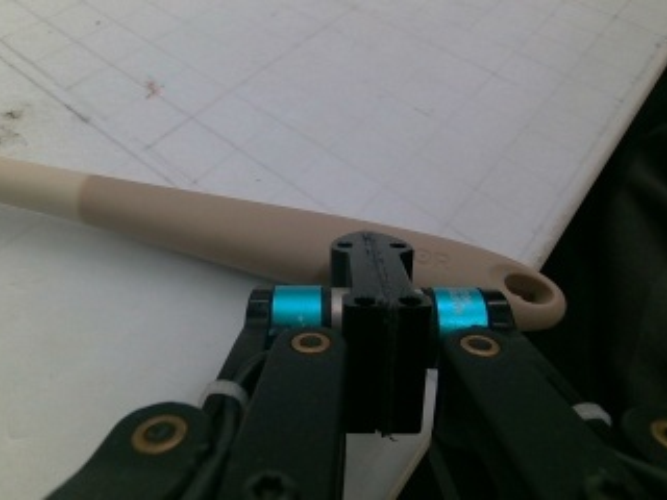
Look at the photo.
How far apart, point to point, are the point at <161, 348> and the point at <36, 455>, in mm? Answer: 34
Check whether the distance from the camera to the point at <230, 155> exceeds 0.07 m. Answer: yes
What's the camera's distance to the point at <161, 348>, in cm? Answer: 11.4
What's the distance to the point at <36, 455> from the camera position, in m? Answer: 0.098
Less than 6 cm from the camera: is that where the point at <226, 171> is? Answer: no
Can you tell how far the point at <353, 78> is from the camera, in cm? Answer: 18.1
